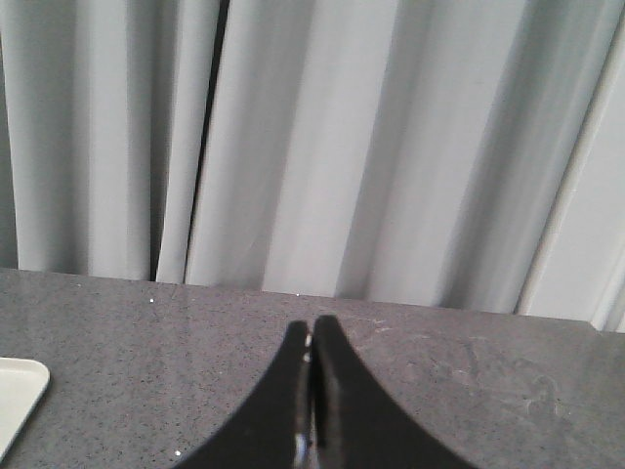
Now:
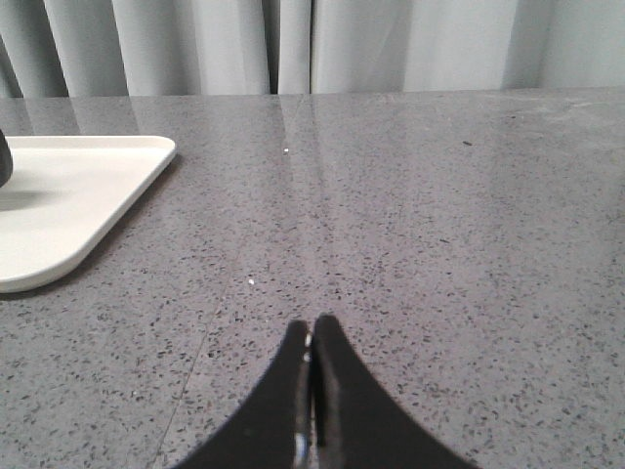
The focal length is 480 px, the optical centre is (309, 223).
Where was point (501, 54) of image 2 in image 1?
[335, 274]
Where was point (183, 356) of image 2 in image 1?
out of view
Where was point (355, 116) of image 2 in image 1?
[213, 326]
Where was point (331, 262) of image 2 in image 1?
out of view
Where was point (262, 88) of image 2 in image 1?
[142, 275]
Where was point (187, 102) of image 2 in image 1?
[72, 287]
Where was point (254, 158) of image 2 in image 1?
[117, 386]
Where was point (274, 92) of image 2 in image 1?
[153, 279]
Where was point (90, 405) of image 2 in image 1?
out of view
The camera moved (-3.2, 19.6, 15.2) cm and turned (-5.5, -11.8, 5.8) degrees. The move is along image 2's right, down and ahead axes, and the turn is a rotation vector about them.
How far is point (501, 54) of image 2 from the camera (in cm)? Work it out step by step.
Match in image 1: (335, 274)
Lens distortion: small
Corrected for the turn = (335, 274) rotated by (5.5, 11.8, -5.8) degrees = (439, 221)
Disparity in y = 221 − 54 = 167 px
Pixels from centre = 221 − 223 = -2 px
Depth = (focal length × move down − pixels from centre × move ahead) / disparity = (480 × 19.6 − (-2) × 15.2) / 167 = (9408 − (-30.4)) / 167 = 9438.4 / 167 = 56.5 cm
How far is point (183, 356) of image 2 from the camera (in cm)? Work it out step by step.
Match in image 1: out of view, so can't triangulate
Depth by eye ≈ 21.5 cm
